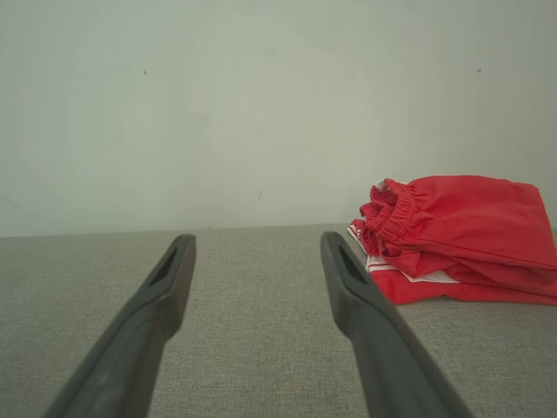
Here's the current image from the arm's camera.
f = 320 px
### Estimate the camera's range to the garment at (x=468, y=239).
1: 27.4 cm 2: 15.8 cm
1

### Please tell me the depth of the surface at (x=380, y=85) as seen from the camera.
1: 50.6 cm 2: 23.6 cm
1

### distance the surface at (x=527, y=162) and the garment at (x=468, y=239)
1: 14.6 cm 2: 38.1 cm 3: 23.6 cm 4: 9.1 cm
2

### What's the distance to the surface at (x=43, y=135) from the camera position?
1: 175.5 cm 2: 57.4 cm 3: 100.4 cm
2

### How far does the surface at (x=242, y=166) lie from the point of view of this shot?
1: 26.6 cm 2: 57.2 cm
2

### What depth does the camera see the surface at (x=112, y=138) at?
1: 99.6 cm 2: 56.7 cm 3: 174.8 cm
2

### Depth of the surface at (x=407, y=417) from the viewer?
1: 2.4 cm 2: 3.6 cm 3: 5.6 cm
3

